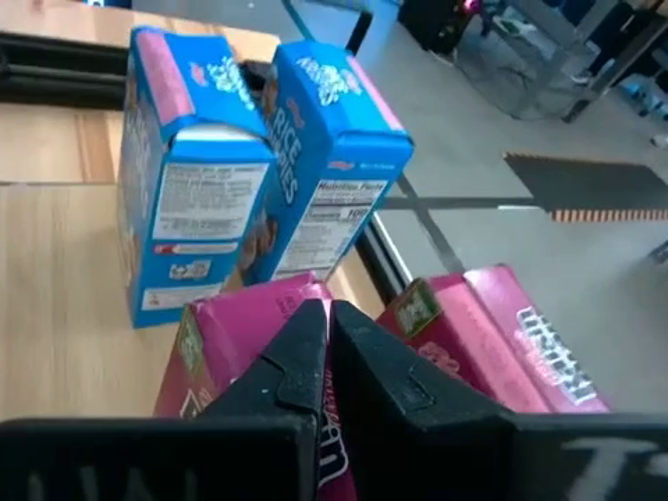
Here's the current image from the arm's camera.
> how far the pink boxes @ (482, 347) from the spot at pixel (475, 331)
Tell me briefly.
About 5mm, straight-line.
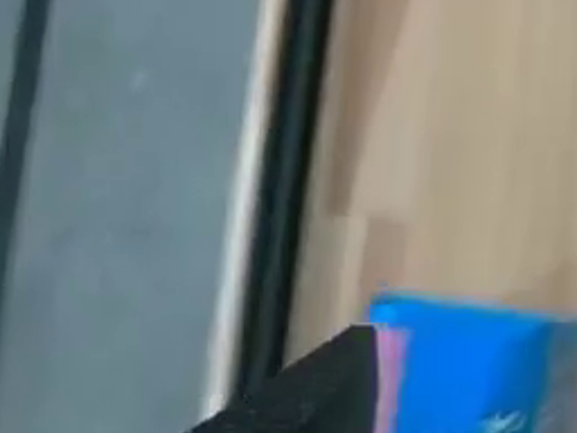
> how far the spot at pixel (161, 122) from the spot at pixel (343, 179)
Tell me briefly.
About 1157mm, straight-line.
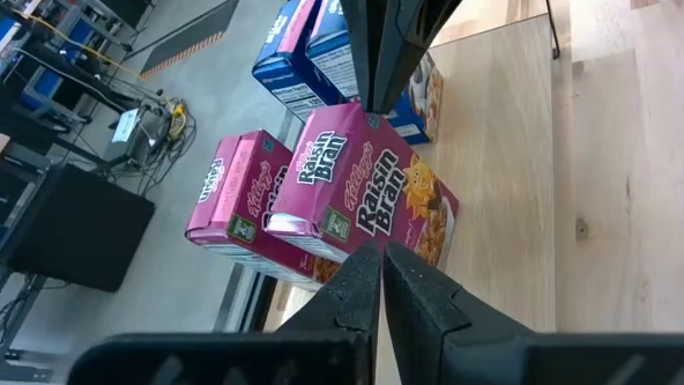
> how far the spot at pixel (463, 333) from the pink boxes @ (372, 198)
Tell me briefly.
About 141mm, straight-line.
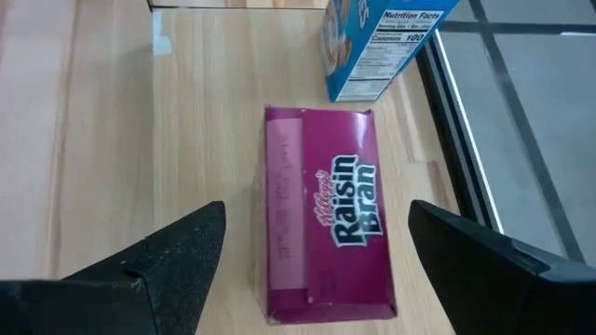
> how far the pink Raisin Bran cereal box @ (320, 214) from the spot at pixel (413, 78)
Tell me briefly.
About 289mm, straight-line.
